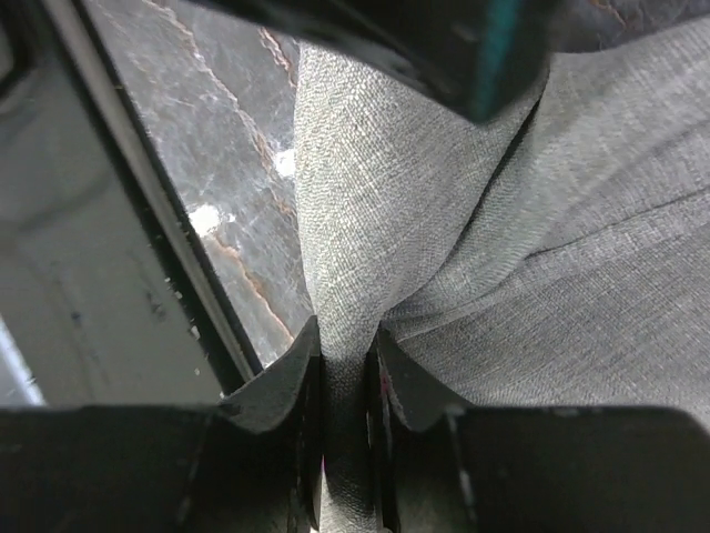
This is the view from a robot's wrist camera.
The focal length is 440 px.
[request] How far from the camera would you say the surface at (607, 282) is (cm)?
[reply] About 12.5 centimetres.
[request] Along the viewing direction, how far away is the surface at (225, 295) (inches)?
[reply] About 7.0 inches.
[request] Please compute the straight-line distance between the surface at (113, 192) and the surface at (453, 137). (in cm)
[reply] About 14.8 centimetres.
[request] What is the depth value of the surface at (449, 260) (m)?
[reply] About 0.130 metres.
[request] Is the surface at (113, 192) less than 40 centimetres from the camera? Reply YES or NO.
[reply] YES.
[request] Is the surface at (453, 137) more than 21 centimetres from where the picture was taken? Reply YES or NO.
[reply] NO.
